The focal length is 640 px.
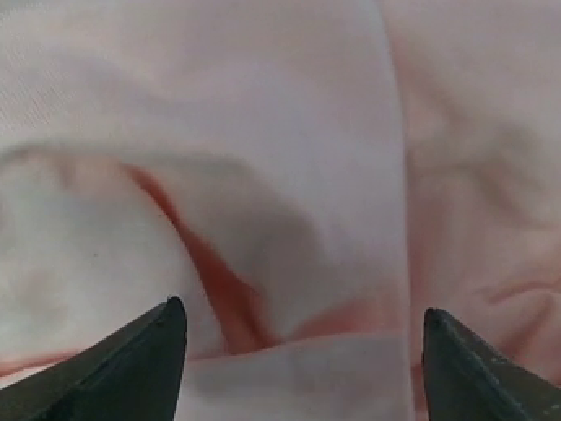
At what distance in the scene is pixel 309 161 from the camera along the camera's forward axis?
0.15m

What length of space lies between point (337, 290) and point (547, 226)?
7.7 centimetres

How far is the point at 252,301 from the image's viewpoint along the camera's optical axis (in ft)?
0.56

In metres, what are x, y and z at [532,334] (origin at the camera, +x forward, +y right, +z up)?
(0.195, 0.080, -0.039)

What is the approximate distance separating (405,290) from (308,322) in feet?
0.09

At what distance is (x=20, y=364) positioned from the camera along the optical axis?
0.563 ft

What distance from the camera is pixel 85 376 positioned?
99mm

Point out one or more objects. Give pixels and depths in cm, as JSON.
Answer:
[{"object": "peach cloth", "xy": [135, 93], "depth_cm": 13.8}]

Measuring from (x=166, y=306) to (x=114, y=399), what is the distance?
3.9cm

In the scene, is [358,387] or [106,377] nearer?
[106,377]

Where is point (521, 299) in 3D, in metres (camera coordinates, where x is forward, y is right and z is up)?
(0.199, 0.078, -0.029)

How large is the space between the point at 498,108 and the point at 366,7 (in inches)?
1.94

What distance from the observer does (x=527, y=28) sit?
0.592 ft

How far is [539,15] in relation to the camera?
181 millimetres

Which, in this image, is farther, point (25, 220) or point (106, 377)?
point (25, 220)

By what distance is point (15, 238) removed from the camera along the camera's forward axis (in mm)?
152

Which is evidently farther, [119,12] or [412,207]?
[412,207]

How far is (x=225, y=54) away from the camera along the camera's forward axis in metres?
0.15
